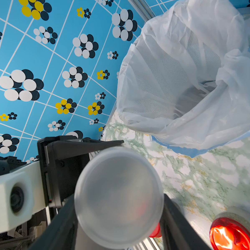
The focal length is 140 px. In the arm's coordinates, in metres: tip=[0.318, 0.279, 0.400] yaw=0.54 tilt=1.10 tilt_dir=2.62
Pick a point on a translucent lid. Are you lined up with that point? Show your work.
Translucent lid: pixel (119, 197)
Where the gripper would land if lowered straight down: (115, 201)
Offset right in the image ≈ 0.010 m
Offset up in the image ≈ 0.002 m
Image right, in the arm's axes = (cos(yaw), sin(yaw)) = (cos(0.54), sin(0.54)) = (0.858, 0.514)
Image up, in the arm's axes = (-sin(yaw), cos(yaw)) = (-0.514, 0.858)
Move = offset right · image right + offset up · image up = 0.010 · (0.858, 0.514) + 0.002 · (-0.514, 0.858) = (0.008, 0.007) m
Target = tip + move = (0.318, 0.279) + (0.008, 0.007) = (0.326, 0.286) m
Length of the move = √(0.008² + 0.007²) = 0.011 m
Lined up (within 0.02 m)? 0.011 < 0.02, so yes
